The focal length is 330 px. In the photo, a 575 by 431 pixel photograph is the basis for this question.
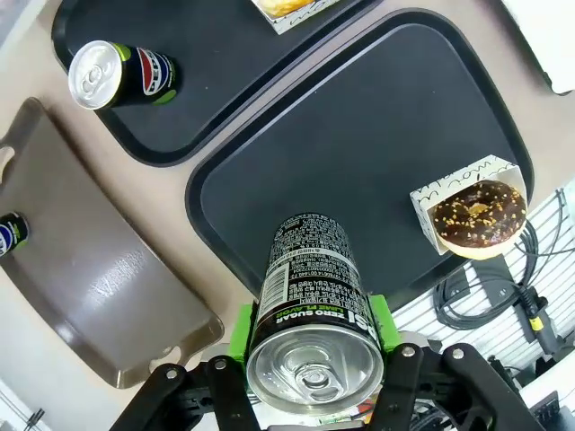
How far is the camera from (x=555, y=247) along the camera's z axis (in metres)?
0.491

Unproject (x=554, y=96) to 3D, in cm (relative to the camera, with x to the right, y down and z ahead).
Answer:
(31.5, -14.6, 26.9)

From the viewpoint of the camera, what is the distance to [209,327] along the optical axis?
0.403 m

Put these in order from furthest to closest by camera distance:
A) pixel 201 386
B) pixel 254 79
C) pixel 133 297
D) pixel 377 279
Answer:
pixel 133 297 → pixel 377 279 → pixel 254 79 → pixel 201 386

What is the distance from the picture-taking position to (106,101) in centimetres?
19.9

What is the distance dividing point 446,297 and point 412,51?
427mm

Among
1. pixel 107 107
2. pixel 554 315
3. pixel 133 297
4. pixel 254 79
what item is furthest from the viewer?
pixel 554 315

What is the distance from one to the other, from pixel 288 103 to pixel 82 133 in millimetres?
247

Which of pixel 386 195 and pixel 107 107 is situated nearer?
pixel 107 107

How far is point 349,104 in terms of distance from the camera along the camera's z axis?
11.76 inches

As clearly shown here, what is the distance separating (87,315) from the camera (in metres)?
0.422

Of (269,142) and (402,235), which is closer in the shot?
(269,142)

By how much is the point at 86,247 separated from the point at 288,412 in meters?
0.371

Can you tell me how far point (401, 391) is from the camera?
0.089 metres

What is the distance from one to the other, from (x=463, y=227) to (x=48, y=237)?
50.9cm

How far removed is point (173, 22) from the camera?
0.277 meters

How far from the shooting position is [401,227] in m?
0.340

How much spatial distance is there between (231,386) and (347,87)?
0.911 feet

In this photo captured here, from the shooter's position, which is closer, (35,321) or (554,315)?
(35,321)

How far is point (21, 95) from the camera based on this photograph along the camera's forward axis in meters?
0.309

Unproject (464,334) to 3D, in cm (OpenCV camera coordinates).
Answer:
(36.8, 23.7, 57.7)

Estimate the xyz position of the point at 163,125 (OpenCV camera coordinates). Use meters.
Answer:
(-0.130, -0.100, 0.317)

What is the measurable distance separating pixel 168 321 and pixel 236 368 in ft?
1.107
